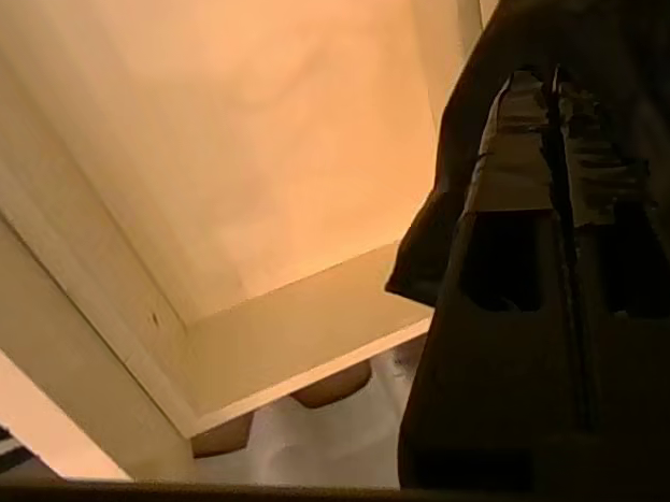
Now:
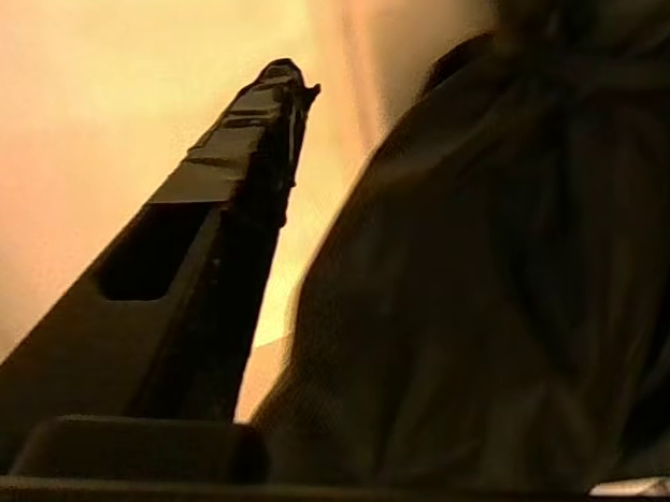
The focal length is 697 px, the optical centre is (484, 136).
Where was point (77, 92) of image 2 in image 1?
[196, 1]
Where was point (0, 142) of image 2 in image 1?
[129, 50]
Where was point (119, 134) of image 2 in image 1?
[232, 43]
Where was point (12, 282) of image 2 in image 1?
[137, 187]
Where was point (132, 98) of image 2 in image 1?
[244, 6]
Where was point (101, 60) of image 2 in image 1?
out of view
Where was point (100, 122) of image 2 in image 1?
[215, 30]
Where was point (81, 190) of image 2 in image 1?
[198, 98]
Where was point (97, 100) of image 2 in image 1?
[213, 9]
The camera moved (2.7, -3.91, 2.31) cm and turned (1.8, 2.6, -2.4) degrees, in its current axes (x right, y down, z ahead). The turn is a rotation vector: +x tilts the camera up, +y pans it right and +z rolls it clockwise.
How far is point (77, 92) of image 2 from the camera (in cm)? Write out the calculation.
Same point in image 1: (196, 1)
Lens distortion: small
With the camera's turn undone = (196, 1) rotated by (-1.8, -2.6, 2.4) degrees = (166, 8)
Shift in x = 166 − 77 = 89 px
Pixels from centre = 166 − 484 = -318 px
Depth = (focal length × move right − pixels from centre × move ahead) / shift = (697 × 2.7 − (-318) × 2.31) / 89 = (1881.9 − (-734.58)) / 89 = 2616.48 / 89 = 29.4 cm
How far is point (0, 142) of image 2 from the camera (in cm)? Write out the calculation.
Same point in image 1: (129, 50)
Lens distortion: too large to triangulate
Estimated depth ≈ 28.8 cm
